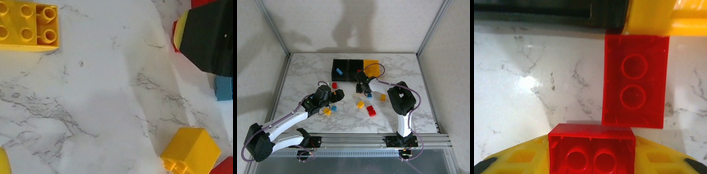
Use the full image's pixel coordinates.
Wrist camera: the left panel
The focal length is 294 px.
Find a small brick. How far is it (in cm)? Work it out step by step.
Location: (191, 154)
Opposite edges: (170, 141), (211, 169)
Size in the image = sqrt((211 - 170)^2 + (169 - 141)^2) = 50 px
Physical size: about 4.3 cm
Depth = focal length * physical size / size in the image = 294 * 4.3 / 50 = 25.3 cm
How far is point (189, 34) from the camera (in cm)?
25.1
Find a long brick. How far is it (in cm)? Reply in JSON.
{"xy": [7, 22], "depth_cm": 19.2}
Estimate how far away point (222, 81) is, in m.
0.32
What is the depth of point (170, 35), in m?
0.30
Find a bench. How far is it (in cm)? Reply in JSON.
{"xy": [100, 82], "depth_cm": 24.7}
